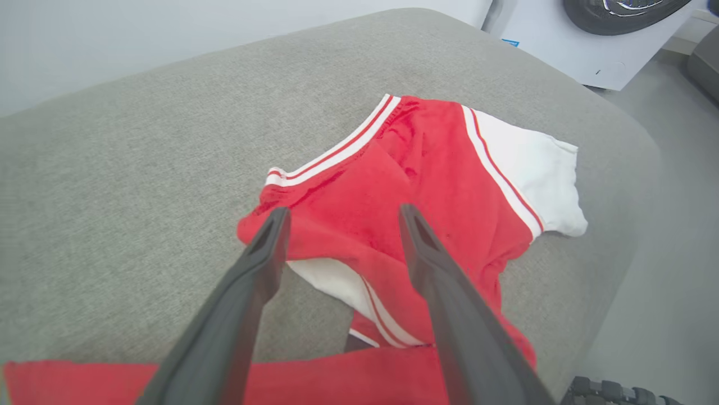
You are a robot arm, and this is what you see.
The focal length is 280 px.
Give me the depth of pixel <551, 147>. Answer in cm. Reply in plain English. The camera is separated from pixel <551, 147> by 28.6 centimetres.
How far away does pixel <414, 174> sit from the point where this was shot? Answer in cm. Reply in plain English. Relative to the camera, pixel <414, 174> sits at a depth of 22.6 centimetres.
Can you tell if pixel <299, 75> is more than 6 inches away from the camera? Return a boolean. True
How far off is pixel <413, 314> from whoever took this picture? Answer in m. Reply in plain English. The estimated depth of pixel <413, 314> from the camera is 0.164 metres.
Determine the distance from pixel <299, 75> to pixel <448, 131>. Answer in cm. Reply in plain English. Pixel <299, 75> and pixel <448, 131> sit about 18.1 centimetres from each other.
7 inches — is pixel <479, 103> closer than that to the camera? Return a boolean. False
